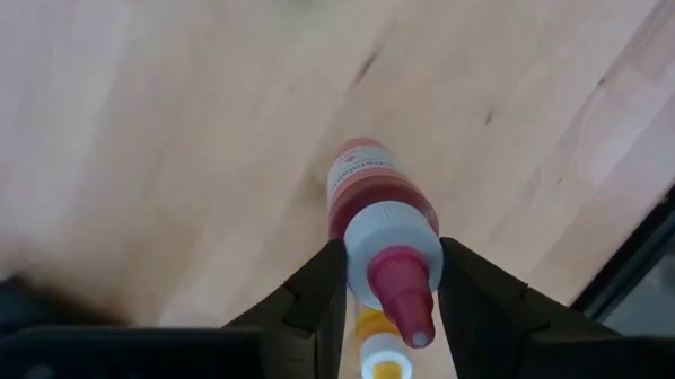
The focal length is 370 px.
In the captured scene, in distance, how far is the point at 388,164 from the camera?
0.14m

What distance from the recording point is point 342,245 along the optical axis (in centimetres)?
9.8

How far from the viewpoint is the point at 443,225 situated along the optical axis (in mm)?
272

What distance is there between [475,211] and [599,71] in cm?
12.4

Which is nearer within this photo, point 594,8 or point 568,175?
point 594,8

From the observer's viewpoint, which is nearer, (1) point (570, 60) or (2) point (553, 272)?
(1) point (570, 60)

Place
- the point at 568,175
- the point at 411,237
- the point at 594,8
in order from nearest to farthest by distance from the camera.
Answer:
the point at 411,237
the point at 594,8
the point at 568,175

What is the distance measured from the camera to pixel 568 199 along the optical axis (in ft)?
0.87

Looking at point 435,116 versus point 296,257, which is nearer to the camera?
point 435,116

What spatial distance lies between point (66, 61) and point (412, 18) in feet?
0.75

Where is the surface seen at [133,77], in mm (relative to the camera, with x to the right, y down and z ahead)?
(-136, -75, 247)

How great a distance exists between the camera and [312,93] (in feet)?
0.81

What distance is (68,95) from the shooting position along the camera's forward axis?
251mm

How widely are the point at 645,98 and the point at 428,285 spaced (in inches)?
10.29

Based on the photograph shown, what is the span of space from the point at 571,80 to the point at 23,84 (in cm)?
36.9

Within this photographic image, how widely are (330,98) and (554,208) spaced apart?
0.604 ft

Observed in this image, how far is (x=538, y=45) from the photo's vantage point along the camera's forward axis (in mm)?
235

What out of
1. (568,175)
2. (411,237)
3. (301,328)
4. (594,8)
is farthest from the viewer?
(568,175)

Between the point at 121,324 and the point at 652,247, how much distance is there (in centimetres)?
42.8

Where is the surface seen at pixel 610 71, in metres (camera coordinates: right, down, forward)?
(0.183, -0.079, 0.238)

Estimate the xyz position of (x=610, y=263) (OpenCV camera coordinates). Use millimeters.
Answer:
(215, 58, 279)

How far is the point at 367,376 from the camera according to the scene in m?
0.20

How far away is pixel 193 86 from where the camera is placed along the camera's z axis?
0.25 metres
